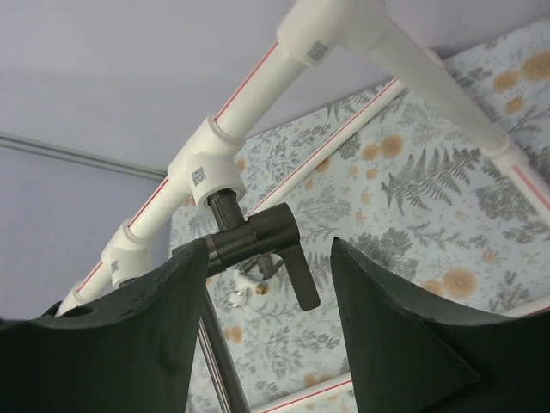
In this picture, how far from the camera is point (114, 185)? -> 102.5cm
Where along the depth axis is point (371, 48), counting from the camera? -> 21.2cm
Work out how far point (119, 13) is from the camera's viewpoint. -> 46.5cm
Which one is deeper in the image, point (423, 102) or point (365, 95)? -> Point (365, 95)
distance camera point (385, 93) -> 56.9cm
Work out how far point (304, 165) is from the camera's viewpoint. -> 67.4cm
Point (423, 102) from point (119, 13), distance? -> 47.1cm
